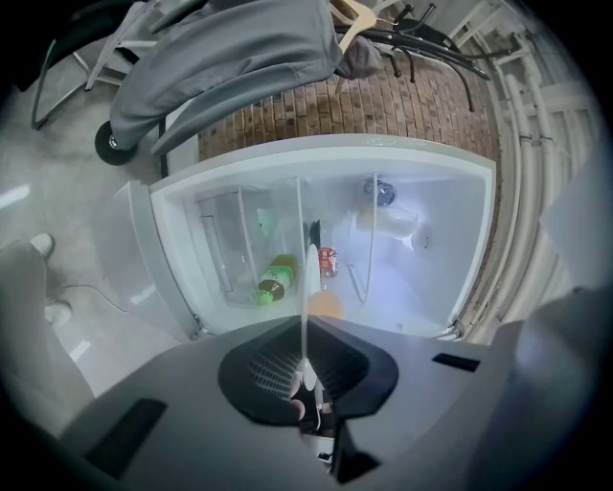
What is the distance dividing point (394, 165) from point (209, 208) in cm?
48.4

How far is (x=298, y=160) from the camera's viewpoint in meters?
0.21

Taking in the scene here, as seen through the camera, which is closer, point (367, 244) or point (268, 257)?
point (268, 257)

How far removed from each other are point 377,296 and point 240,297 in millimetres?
489

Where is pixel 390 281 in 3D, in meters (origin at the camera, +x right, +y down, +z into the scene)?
(0.352, 0.151, 0.537)

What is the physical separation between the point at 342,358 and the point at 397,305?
472 millimetres

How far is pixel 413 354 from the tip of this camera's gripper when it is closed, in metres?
0.08

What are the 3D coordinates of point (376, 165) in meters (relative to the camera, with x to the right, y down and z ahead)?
(0.136, -0.151, 0.238)

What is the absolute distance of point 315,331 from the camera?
0.298 ft

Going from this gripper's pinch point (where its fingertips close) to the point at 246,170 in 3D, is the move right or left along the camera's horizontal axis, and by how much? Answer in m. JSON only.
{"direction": "left", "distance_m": 0.109}

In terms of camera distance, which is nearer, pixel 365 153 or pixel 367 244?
pixel 365 153

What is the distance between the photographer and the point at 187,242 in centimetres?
34.6

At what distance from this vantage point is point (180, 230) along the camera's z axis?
323mm

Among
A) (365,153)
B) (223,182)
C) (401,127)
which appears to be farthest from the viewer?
(401,127)

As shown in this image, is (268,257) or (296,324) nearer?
(296,324)

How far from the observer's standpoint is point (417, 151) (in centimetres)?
17.5

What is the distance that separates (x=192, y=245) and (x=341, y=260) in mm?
625

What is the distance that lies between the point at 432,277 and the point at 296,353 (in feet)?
1.60

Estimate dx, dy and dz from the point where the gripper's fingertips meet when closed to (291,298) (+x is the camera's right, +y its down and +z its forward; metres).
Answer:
(-0.057, 0.145, 0.401)

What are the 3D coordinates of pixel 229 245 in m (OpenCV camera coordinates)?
(-0.235, 0.003, 0.419)

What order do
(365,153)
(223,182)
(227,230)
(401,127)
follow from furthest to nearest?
(401,127) → (227,230) → (223,182) → (365,153)

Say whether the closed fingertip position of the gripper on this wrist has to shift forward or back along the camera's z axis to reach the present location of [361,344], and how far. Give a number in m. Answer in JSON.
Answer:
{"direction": "back", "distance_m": 0.048}

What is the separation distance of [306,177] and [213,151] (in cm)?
71.6

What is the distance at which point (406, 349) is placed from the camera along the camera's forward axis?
0.05 m

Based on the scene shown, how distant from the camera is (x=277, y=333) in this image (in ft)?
0.26

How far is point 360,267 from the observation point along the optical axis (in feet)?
2.21

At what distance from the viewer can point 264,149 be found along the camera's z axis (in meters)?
0.20
